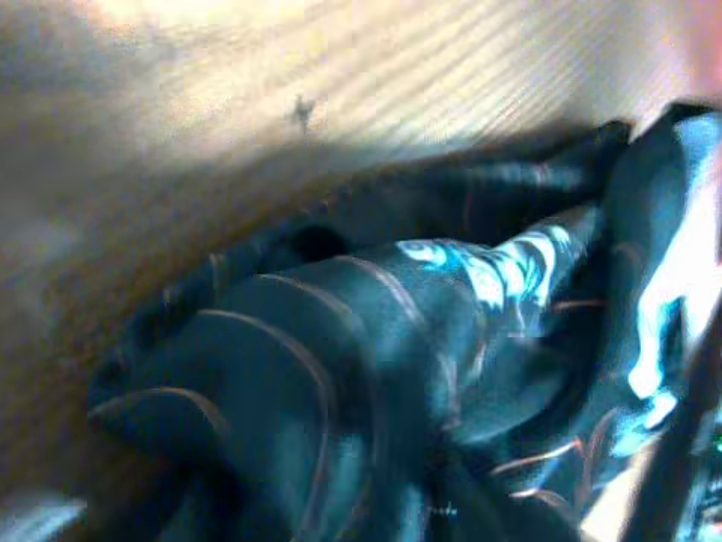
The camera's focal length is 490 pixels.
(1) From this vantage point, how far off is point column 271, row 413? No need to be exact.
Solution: Approximately 7 cm.
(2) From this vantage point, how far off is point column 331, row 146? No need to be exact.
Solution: Approximately 10 cm.
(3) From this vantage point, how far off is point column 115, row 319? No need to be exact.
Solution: Approximately 7 cm.
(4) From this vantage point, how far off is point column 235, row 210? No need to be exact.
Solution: Approximately 9 cm.
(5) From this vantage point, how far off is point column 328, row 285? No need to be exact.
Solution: Approximately 8 cm.
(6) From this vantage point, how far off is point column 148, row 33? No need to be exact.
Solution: Approximately 7 cm.
